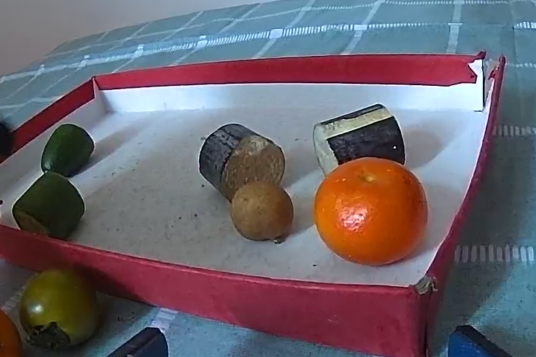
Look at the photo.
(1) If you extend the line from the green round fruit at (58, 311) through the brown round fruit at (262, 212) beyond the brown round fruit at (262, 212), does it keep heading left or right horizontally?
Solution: right
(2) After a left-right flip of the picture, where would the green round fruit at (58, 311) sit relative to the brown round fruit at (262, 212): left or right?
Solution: right
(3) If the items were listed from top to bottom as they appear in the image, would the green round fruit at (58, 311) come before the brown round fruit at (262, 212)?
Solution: no
